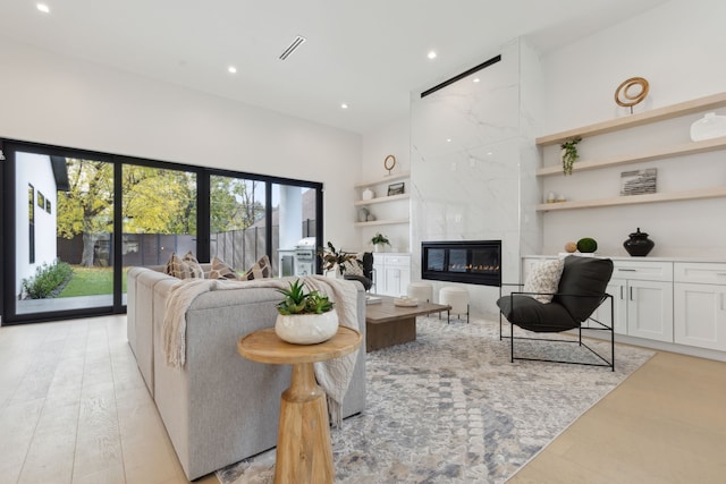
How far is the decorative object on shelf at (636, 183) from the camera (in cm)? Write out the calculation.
Opposite edges: (620, 183), (657, 180)
Actual size ≈ 38.8 cm
Apparent size = √((657 - 620)² + (183 - 180)²) = 37 px
Focal length ≈ 340 px
Distance = focal length · actual size / apparent size = 340 · 38.8 / 37 = 356.5 cm
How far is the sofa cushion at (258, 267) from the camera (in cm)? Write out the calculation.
Opposite edges: (240, 277), (271, 277)
Actual size ≈ 20.3 cm
Apparent size = 271 - 240 = 31 px
Distance = focal length · actual size / apparent size = 340 · 20.3 / 31 = 222.6 cm
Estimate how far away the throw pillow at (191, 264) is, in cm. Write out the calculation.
Opposite edges: (188, 250), (202, 278)
Actual size ≈ 24.2 cm
Apparent size = √((202 - 188)² + (278 - 250)²) = 31 px
Distance = focal length · actual size / apparent size = 340 · 24.2 / 31 = 265.4 cm
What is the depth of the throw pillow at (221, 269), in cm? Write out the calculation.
Opposite edges: (207, 276), (239, 276)
Actual size ≈ 23.4 cm
Apparent size = 239 - 207 = 32 px
Distance = focal length · actual size / apparent size = 340 · 23.4 / 32 = 248.6 cm
